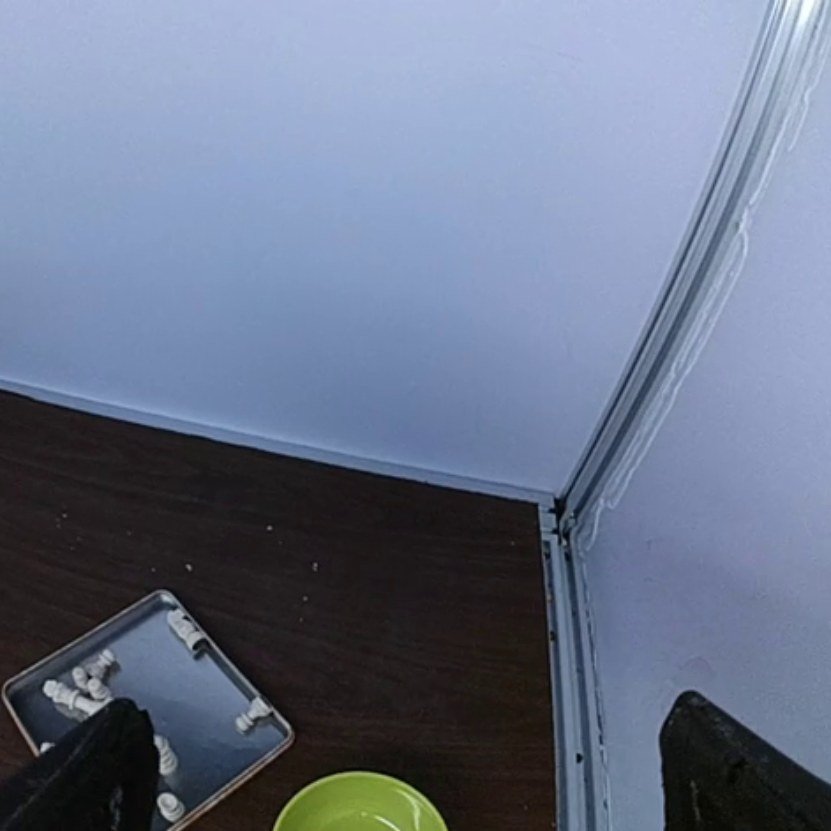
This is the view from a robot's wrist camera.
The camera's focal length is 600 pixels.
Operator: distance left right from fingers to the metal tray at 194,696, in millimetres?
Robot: Left 157mm
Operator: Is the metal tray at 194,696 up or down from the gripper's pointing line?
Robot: Down
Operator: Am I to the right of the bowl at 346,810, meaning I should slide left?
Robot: Yes
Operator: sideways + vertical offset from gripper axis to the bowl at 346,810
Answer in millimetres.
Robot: Left 36mm, down 291mm
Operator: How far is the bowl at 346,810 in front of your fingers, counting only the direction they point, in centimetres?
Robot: About 14.6cm
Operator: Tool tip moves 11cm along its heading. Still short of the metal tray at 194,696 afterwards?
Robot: Yes
